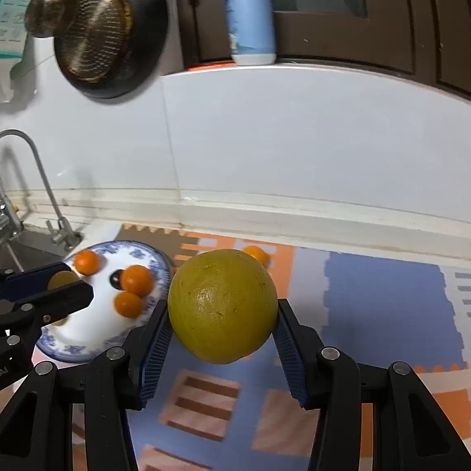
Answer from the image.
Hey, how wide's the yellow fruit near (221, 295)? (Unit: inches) 1.7in
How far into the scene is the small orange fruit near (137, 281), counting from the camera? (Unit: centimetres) 28.4cm
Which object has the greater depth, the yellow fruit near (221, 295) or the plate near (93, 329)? the plate
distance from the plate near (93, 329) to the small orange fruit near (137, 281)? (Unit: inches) 3.2in
